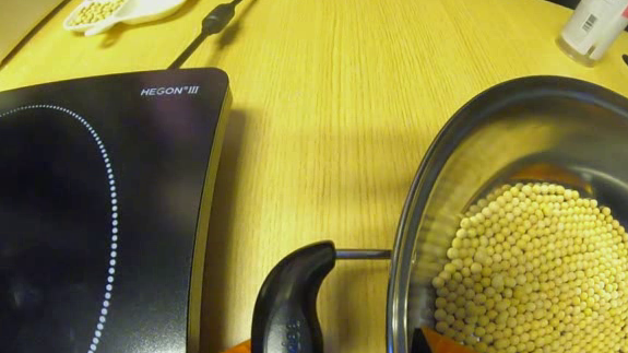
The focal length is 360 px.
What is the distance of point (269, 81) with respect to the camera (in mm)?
252

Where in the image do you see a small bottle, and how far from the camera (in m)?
(604, 6), 0.224 m

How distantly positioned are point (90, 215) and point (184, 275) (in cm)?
6.1

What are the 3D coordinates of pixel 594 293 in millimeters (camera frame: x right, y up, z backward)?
(172, -81, -153)

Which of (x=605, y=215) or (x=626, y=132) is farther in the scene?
(x=605, y=215)

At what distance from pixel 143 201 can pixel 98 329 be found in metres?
0.069

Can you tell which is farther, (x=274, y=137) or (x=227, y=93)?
(x=274, y=137)

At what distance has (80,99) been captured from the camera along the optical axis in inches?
7.02

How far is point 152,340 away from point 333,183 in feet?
0.455

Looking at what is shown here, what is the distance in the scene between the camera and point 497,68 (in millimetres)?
277

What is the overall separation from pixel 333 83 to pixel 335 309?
0.178 meters

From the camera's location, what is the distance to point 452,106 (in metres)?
0.245

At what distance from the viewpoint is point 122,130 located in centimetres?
16.6

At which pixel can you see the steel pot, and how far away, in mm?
[579,121], 157 mm

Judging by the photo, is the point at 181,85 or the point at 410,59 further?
the point at 410,59

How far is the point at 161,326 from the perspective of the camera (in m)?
0.119

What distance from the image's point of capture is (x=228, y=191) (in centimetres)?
20.2

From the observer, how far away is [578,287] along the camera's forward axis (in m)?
0.156

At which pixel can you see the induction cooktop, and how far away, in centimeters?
[56, 232], 13.6 centimeters

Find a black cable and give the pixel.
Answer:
(218, 18)

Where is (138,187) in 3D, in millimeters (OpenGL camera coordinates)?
(-83, -5, -150)
